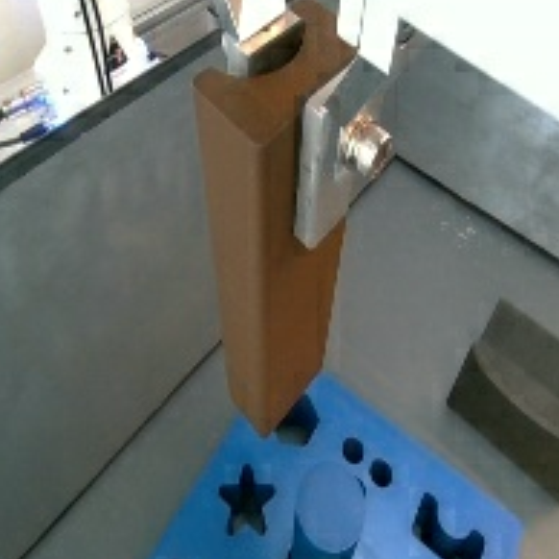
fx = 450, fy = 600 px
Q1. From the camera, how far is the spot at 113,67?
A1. The spot at 113,67 sits about 0.583 meters away.

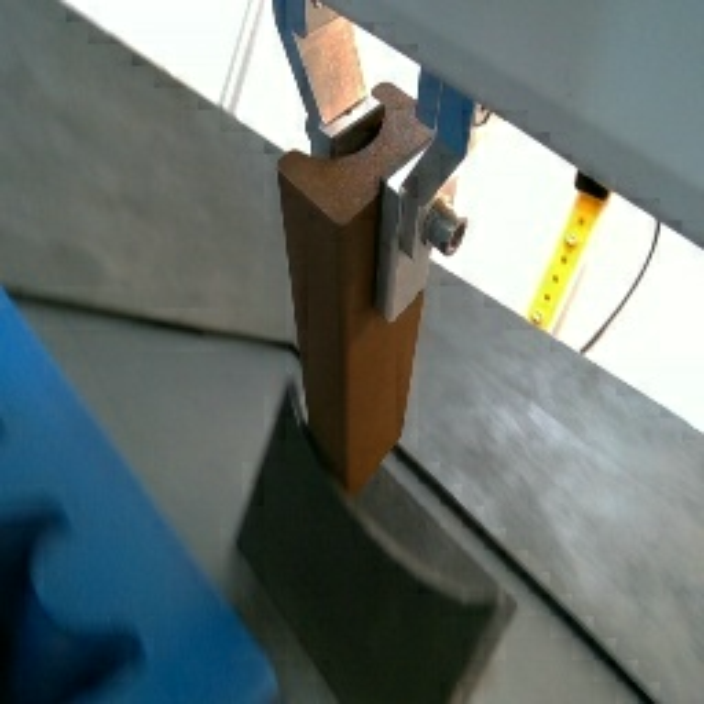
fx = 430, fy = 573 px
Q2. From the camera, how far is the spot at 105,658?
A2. The spot at 105,658 sits about 0.107 meters away.

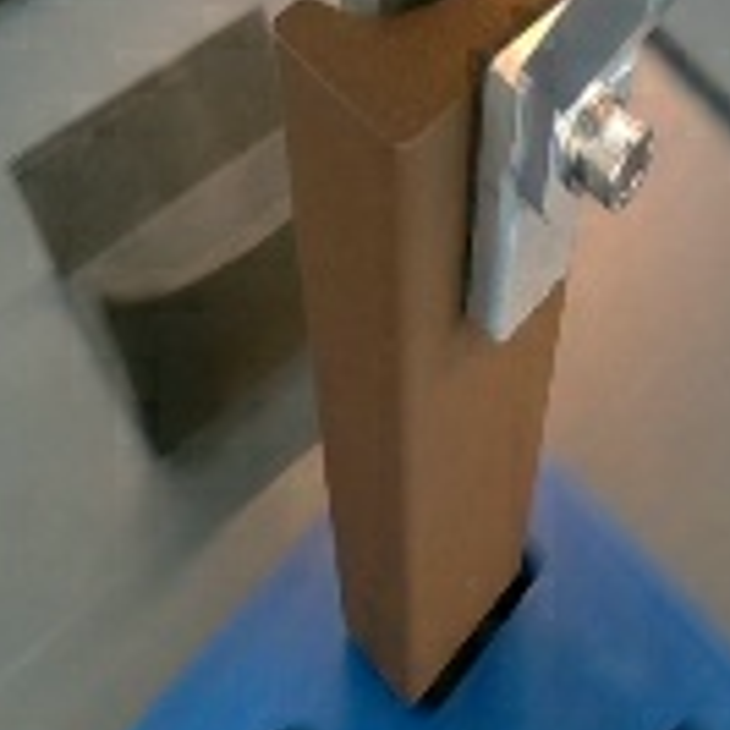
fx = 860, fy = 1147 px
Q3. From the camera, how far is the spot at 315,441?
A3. The spot at 315,441 sits about 0.334 meters away.

